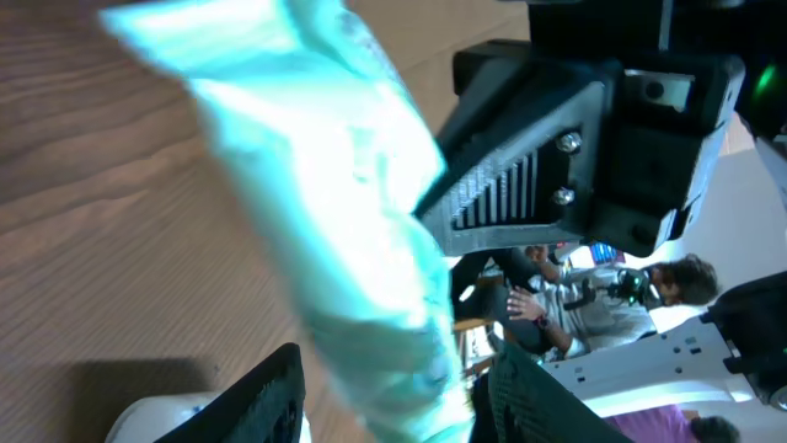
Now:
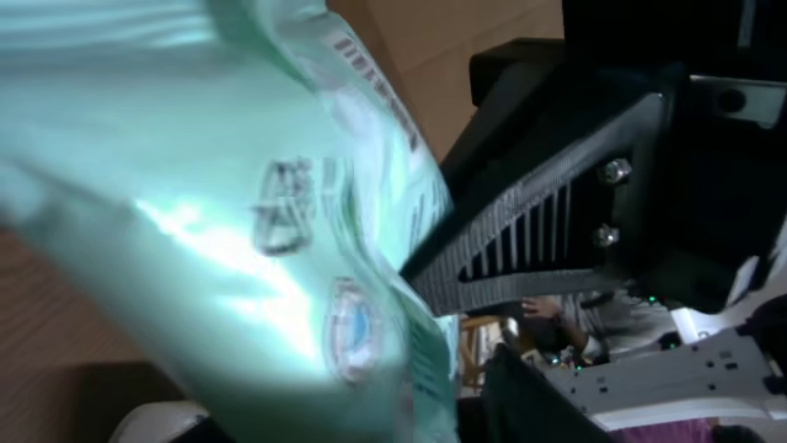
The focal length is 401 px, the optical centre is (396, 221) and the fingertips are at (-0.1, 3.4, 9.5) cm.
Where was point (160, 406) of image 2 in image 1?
[157, 400]
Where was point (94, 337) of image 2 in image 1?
[90, 335]
